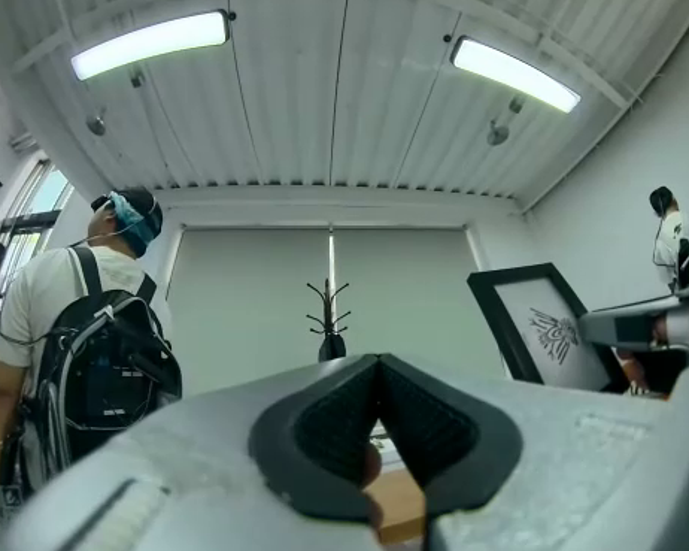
Which one is farther, camera-wise: point x=488, y=230 or point x=275, y=84?
Answer:
Point x=488, y=230.
Please tell me the depth of point x=227, y=302 as seen from the camera.
Answer:
214 cm.
Of point x=440, y=70 and point x=340, y=242, which is a longer way from the camera?
Answer:
Point x=340, y=242.
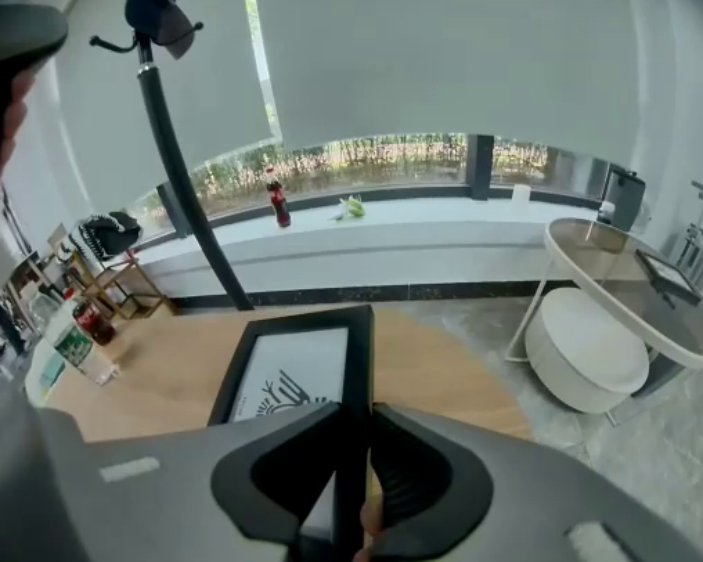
Which one is farther, camera-wise: point x=455, y=367 or point x=422, y=176?
Answer:
Point x=422, y=176.
Please tell me the depth of point x=407, y=313 as seen from the camera.
Answer:
92 cm.
Of point x=325, y=274 and point x=327, y=392, which is a longer way from the camera?
Answer:
Point x=325, y=274.
